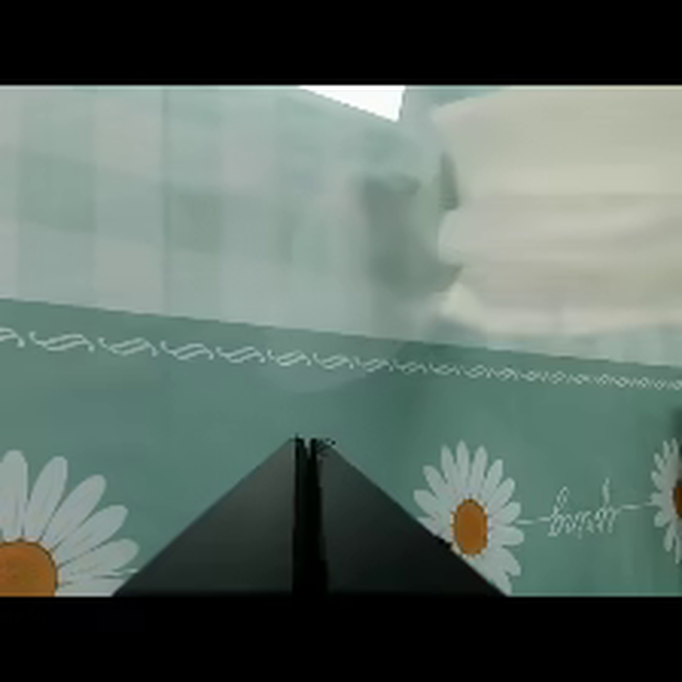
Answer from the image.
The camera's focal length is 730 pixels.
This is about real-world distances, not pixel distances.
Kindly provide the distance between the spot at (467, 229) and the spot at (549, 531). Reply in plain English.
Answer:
From the spot at (467, 229) to the spot at (549, 531) it is 9.6 inches.
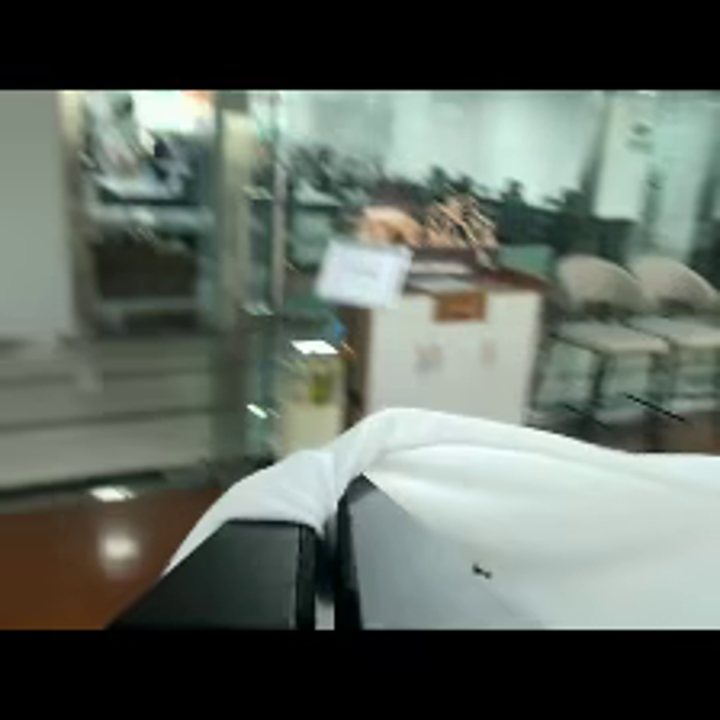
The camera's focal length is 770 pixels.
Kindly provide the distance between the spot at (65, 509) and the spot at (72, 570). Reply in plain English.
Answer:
From the spot at (65, 509) to the spot at (72, 570) it is 8.0 inches.
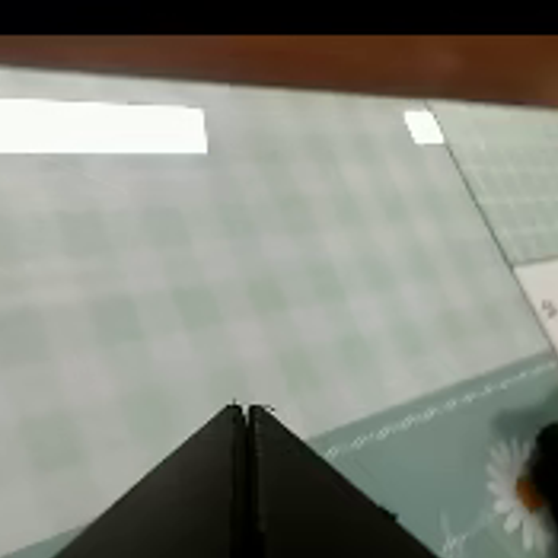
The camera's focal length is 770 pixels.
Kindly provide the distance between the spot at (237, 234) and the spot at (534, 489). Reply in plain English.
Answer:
From the spot at (237, 234) to the spot at (534, 489) it is 15.3 inches.
